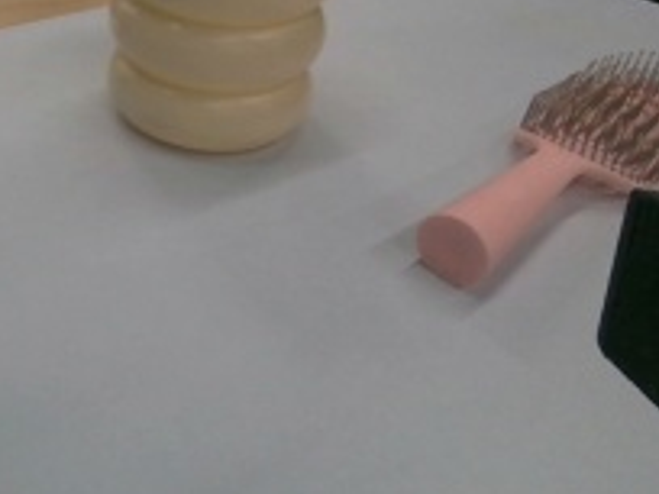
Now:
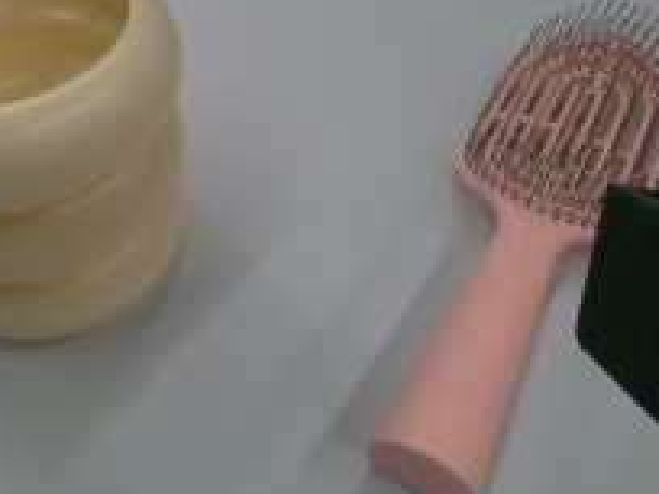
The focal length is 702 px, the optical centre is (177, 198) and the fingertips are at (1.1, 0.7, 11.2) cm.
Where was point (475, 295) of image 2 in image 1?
[511, 174]
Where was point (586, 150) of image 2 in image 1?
[611, 126]
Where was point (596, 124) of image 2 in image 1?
[624, 116]
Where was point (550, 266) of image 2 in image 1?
[571, 176]
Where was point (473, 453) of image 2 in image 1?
[498, 236]
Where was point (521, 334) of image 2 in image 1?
[539, 204]
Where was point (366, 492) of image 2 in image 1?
[407, 275]
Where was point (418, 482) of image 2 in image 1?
[450, 263]
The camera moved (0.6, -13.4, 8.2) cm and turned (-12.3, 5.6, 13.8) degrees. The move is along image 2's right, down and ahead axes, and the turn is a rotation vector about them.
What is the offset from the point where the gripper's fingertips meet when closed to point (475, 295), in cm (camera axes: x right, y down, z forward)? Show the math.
In image 1: (511, 174)
Lens distortion: small
Corrected for the turn = (511, 174) rotated by (12.3, -5.6, -13.8) degrees = (410, -47)
Disparity in y = -47 - 295 = -342 px
Pixels from centre = -47 - 198 = -245 px
Depth = (focal length * move down - pixels from centre * move ahead) / disparity = (702 * (-13.4) - (-245) * 8.2) / (-342) = (-9406.8 - (-2009)) / (-342) = -7397.8 / (-342) = 21.6 cm
Right of the camera = (x - centre x) * depth / focal length = (475 - 177) * 21.6 / 702 = 9.2 cm
Down from the camera = (y - centre y) * depth / focal length = (295 - 198) * 21.6 / 702 = 3.0 cm
Offset = (right, down, depth) - fingertips = (9.2, 3.0, 21.6) - (1.1, 0.7, 11.2) = (8.1, 2.3, 10.4) cm
If I closed now, would that point be between the fingertips? no
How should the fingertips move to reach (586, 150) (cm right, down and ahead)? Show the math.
In image 1: (611, 126)
Lens distortion: small
Corrected for the turn = (611, 126) rotated by (12.3, -5.6, -13.8) degrees = (497, -119)
Disparity in y = -119 - 150 = -269 px
Pixels from centre = -119 - 198 = -317 px
Depth = (focal length * move down - pixels from centre * move ahead) / disparity = (702 * (-13.4) - (-317) * 8.2) / (-269) = (-9406.8 - (-2599.4)) / (-269) = -6807.4 / (-269) = 25.3 cm
Right of the camera ~ 14.9 cm
Down from the camera ~ -1.8 cm
Offset = (right, down, depth) - fingertips = (14.9, -1.8, 25.3) - (1.1, 0.7, 11.2) = (13.8, -2.5, 14.1) cm
If I closed now, would that point be between the fingertips? no
